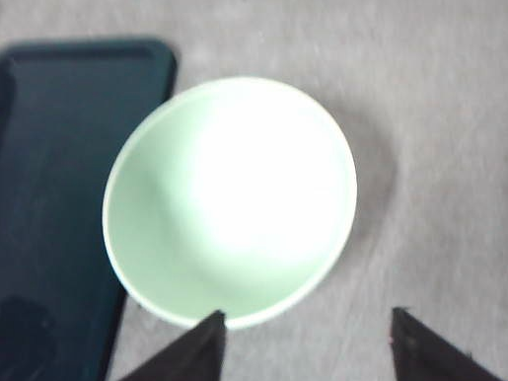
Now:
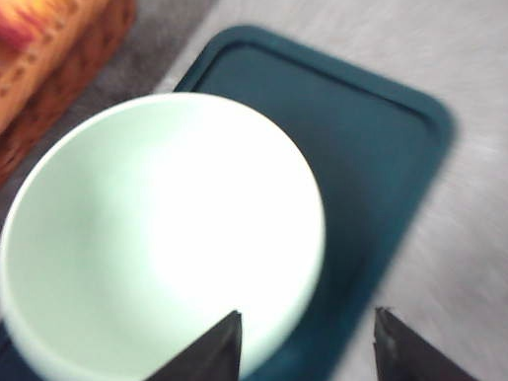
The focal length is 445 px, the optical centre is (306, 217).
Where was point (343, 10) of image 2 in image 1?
[80, 8]
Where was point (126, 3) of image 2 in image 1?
out of view
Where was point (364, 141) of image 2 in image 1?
[114, 90]
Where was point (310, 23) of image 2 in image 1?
[59, 27]
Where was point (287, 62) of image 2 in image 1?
[48, 60]
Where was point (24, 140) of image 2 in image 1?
out of view
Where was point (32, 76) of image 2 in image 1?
out of view
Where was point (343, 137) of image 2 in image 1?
[99, 94]
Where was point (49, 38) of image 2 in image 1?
out of view
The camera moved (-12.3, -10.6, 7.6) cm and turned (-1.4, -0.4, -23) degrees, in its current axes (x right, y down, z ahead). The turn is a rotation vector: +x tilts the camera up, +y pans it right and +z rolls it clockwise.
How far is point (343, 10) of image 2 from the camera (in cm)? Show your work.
Same point in image 1: (80, 8)
Lens distortion: small
With the camera's turn undone = (80, 8) rotated by (1.4, 0.4, 23) degrees = (183, -77)
Disparity in x = 183 - 343 = -160 px
Pixels from centre = 183 - 306 = -123 px
Depth = (focal length * move right - pixels from centre * move ahead) / disparity = (445 * (-12.3) - (-123) * 7.6) / (-160) = (-5473.5 - (-934.8)) / (-160) = -4538.7 / (-160) = 28.4 cm
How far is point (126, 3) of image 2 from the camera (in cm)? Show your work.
Same point in image 1: out of view, so can't triangulate
Depth by eye ~ 26.8 cm
